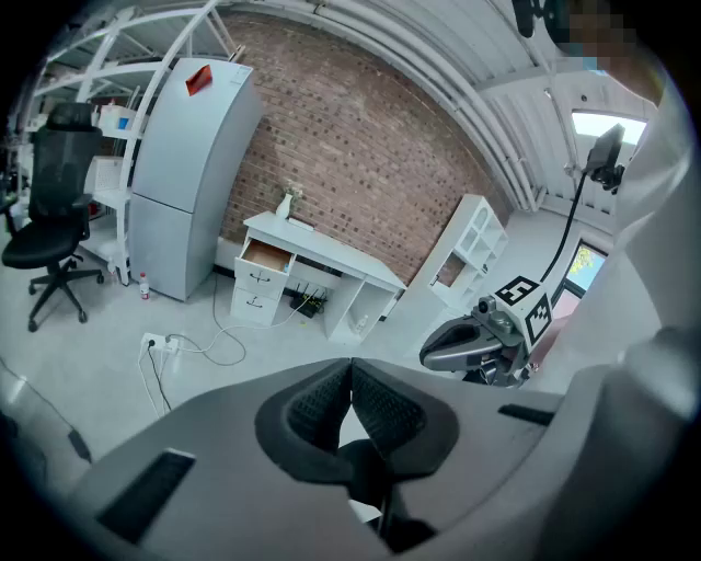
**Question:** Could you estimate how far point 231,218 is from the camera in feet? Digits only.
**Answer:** 4

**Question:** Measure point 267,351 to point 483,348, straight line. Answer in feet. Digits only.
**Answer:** 4

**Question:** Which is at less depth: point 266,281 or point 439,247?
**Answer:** point 266,281

